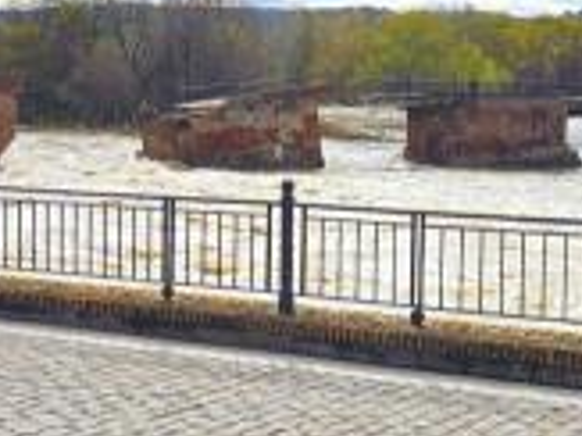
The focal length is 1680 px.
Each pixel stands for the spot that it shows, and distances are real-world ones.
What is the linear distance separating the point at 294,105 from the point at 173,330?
150 feet

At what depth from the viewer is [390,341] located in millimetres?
12109

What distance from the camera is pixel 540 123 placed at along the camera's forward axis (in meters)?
64.3

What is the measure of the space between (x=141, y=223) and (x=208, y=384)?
19587 mm

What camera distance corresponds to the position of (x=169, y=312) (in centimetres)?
1311

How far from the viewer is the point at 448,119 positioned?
205 feet

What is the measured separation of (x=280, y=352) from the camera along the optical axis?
12561 mm

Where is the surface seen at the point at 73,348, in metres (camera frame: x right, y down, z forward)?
(-1.63, 0.97, 12.48)

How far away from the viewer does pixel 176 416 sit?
10.1 m

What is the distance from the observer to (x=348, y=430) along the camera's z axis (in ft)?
32.1

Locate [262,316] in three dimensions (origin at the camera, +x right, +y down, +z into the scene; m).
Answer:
(-0.22, 0.74, 12.74)

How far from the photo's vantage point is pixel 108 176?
48.3 m

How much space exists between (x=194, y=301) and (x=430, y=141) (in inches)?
1957

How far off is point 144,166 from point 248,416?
43.6 metres

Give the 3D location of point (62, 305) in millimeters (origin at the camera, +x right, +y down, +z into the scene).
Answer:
(-1869, 716, 13663)

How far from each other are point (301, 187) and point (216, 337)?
33960mm

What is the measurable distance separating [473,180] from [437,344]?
4079 cm

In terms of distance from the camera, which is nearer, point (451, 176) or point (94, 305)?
point (94, 305)

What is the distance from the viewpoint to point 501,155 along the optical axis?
206 ft
